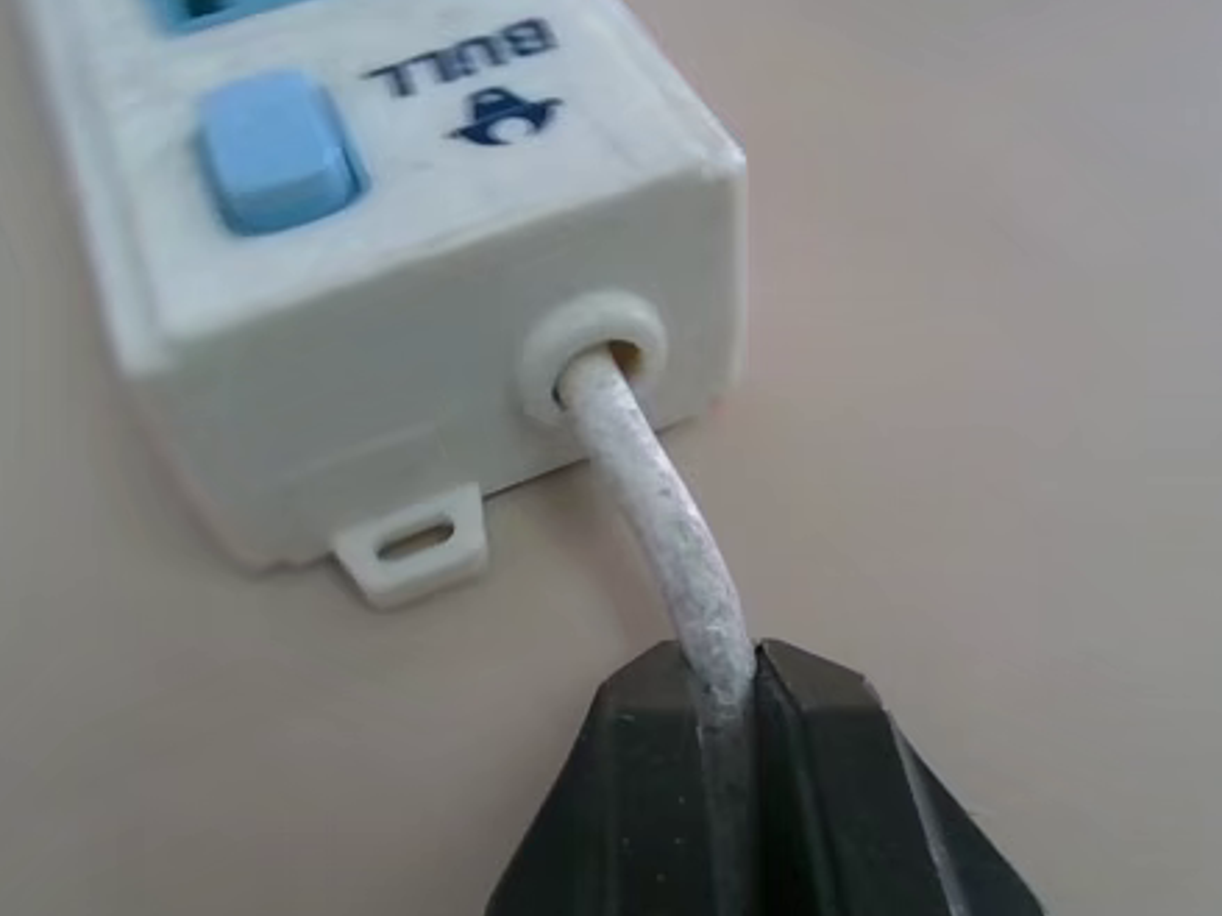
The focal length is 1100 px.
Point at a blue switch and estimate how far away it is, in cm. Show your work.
Position in the image: (271, 151)
Edges: (203, 174), (343, 128)
Size in the image = √((343 − 203)² + (174 − 128)²) = 147 px
Physical size ≈ 1.4 cm
Distance = focal length × physical size ÷ size in the image = 1100 × 1.4 ÷ 147 = 10.5 cm
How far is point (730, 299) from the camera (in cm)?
11.2
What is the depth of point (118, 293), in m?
0.099
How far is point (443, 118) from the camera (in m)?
0.105
